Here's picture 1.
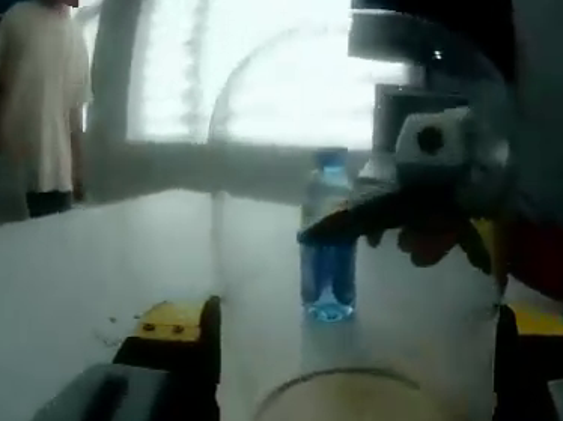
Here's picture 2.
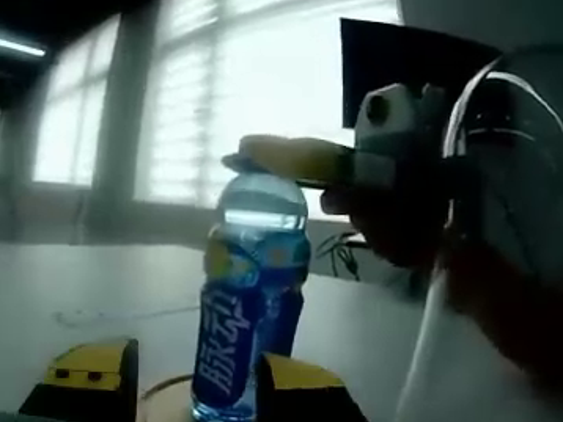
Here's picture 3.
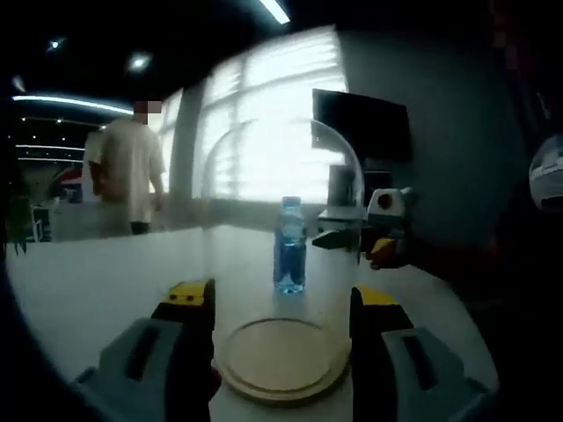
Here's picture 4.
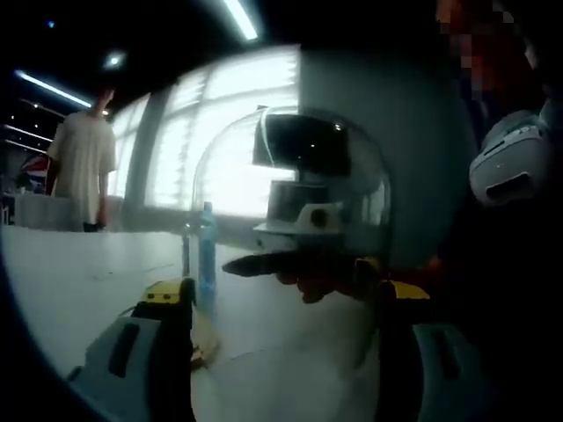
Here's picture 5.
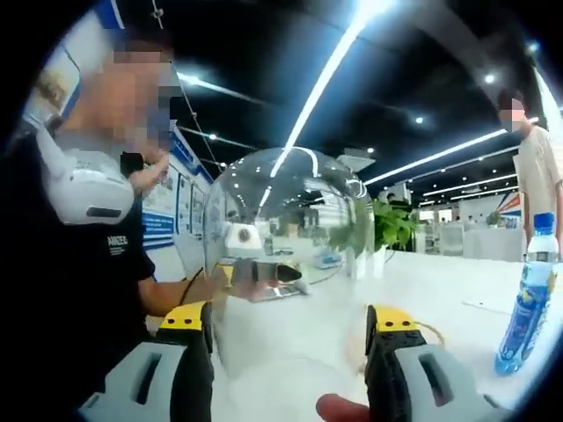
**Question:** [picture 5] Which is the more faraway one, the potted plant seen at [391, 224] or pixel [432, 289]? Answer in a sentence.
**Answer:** The potted plant seen at [391, 224] is deeper.

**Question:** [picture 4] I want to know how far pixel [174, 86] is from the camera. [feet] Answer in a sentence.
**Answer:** Its depth is about 6.6 feet.

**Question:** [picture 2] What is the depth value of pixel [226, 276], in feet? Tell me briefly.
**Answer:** 0.6 feet.

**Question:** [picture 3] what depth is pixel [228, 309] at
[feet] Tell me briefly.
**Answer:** Maybe 1.0 feet.

